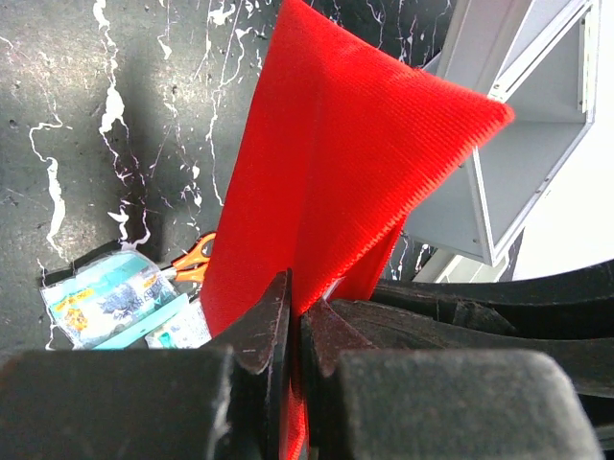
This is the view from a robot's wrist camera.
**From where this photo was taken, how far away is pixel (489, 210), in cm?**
The camera is 42.2 centimeters from pixel (489, 210).

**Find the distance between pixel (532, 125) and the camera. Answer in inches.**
Close to 19.5 inches.

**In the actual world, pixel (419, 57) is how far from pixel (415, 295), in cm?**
About 33.0 centimeters apart.

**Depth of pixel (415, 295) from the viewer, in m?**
Its depth is about 0.163 meters.

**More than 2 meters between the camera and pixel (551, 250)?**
No.

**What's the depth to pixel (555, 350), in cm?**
Estimated at 12.6 centimeters.

